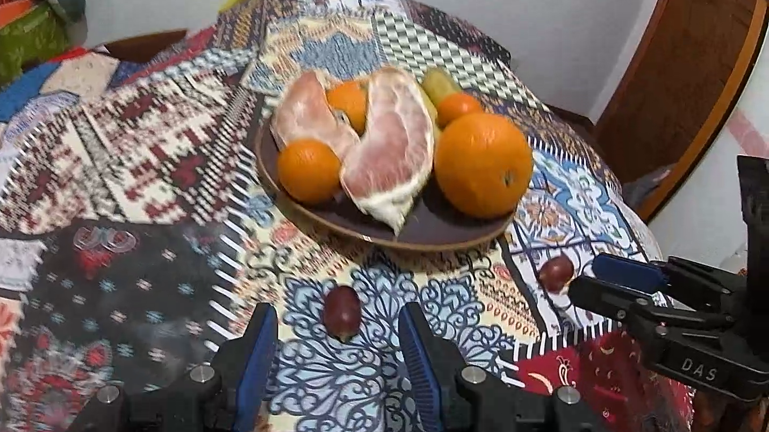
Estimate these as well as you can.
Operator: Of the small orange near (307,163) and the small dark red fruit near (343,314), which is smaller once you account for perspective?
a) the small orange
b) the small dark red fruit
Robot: b
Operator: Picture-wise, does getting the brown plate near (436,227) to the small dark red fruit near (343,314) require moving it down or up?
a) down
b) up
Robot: a
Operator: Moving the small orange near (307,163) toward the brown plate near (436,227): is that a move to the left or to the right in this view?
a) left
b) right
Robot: b
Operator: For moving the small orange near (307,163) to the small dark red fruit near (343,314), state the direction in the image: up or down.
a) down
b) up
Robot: a
